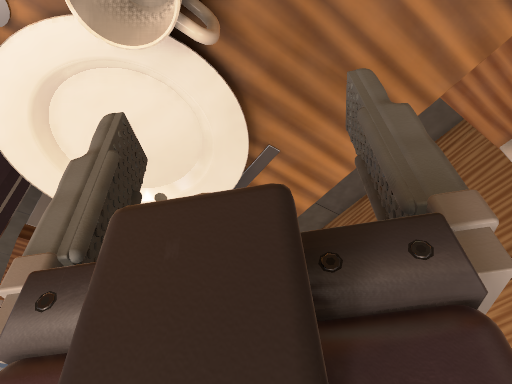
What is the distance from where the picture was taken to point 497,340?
0.180 ft

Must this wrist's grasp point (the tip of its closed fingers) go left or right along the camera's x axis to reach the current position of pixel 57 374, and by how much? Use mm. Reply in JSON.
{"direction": "left", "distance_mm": 28}

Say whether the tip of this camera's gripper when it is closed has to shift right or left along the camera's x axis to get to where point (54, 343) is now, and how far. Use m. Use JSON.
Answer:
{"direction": "left", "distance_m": 0.031}

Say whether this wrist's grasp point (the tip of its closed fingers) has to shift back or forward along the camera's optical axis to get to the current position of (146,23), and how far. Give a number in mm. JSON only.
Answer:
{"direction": "forward", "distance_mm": 124}

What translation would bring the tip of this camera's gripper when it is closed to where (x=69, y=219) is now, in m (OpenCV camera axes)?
(-0.049, 0.041, -0.049)

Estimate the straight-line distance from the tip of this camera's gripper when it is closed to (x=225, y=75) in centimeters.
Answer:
22.6

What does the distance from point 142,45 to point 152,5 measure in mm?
79

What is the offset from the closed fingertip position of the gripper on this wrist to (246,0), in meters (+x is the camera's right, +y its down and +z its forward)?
(-0.001, -0.140, 0.156)

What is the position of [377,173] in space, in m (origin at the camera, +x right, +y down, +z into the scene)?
(0.042, -0.006, 0.119)

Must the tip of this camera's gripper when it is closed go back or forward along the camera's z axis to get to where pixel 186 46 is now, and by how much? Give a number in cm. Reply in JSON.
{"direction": "forward", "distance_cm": 16.0}

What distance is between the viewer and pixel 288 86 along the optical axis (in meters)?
0.373

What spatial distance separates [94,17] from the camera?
25.0cm

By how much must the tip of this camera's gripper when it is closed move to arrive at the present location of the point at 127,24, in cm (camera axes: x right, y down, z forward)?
(-9.4, -10.0, 11.8)

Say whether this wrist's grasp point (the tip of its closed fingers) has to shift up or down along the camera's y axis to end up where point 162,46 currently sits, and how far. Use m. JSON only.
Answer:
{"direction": "up", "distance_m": 0.101}

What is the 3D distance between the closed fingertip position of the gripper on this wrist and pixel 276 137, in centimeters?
27.0

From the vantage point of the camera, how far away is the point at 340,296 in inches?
2.52

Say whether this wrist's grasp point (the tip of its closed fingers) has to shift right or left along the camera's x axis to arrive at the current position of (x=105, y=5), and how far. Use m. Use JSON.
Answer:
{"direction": "left", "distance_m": 0.110}

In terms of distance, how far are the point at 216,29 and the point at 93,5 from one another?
91 millimetres

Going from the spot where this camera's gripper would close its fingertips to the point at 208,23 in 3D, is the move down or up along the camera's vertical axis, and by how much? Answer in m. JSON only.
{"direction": "up", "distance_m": 0.106}

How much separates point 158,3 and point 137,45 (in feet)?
0.258
